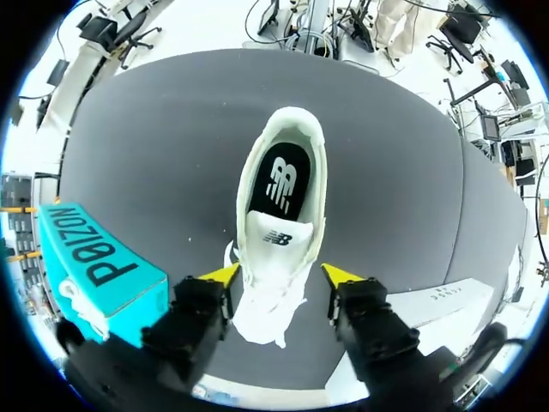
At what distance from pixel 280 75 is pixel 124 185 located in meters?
0.345

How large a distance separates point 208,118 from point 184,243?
197mm

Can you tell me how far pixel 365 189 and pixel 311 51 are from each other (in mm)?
1026

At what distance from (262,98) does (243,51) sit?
5.05 inches

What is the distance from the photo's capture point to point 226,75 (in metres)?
0.247

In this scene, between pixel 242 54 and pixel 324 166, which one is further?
pixel 242 54

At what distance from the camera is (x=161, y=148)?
0.250m

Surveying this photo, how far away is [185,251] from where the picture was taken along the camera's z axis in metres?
0.249

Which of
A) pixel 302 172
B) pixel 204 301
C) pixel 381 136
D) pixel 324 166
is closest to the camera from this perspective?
pixel 204 301

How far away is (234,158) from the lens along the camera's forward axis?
24.6 centimetres

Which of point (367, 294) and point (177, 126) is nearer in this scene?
point (367, 294)

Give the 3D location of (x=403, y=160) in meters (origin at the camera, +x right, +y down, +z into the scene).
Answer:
(0.206, -0.069, 0.240)

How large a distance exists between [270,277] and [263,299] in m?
0.021

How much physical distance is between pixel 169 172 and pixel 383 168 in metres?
0.337

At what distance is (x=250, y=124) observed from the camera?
0.246m

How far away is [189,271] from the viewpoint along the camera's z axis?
24.9 centimetres

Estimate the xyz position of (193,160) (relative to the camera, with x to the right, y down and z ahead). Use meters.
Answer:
(-0.129, -0.063, 0.248)

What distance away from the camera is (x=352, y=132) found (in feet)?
0.794

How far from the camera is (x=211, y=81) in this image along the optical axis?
0.248 metres

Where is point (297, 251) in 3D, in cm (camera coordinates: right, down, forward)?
(1.5, 3.9, 14.1)

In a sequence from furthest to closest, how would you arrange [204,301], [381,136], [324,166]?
[381,136]
[324,166]
[204,301]

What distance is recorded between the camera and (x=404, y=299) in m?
0.218
